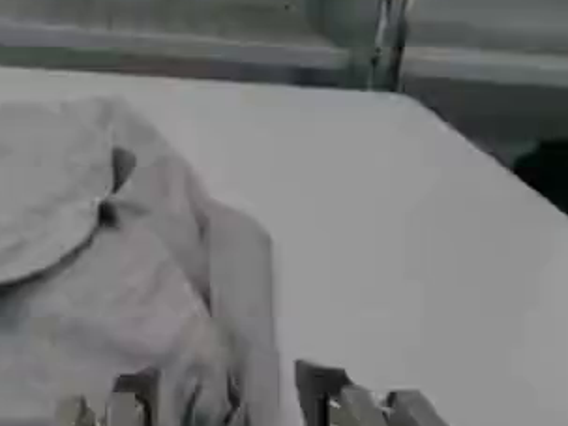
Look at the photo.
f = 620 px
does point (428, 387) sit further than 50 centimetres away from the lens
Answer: No
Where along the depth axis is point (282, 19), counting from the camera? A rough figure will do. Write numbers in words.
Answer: One hundred fifty-one centimetres
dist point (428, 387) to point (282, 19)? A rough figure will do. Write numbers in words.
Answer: One hundred thirty-three centimetres
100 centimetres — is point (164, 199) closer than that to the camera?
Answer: Yes
